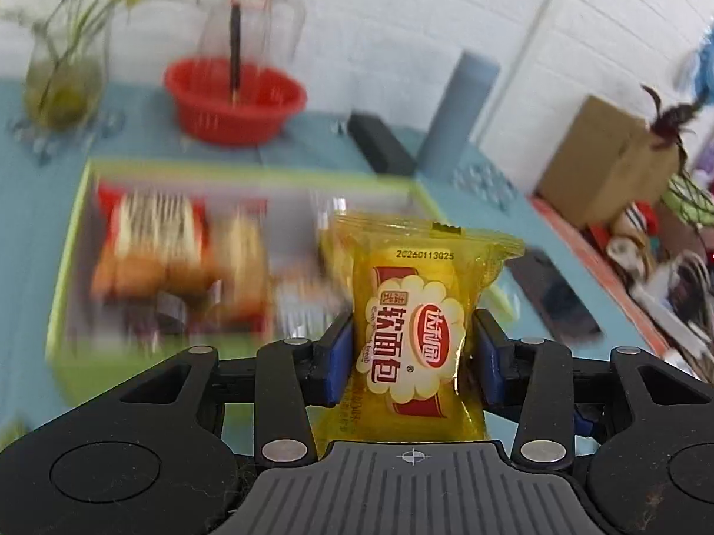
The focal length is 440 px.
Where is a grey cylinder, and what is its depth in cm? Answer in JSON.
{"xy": [473, 78], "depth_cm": 56.7}
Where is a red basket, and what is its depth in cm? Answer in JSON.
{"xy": [270, 97], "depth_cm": 58.3}
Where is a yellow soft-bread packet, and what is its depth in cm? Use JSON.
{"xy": [421, 277], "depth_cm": 12.7}
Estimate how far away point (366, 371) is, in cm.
12.0
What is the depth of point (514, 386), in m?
0.099
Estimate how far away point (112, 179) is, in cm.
25.9
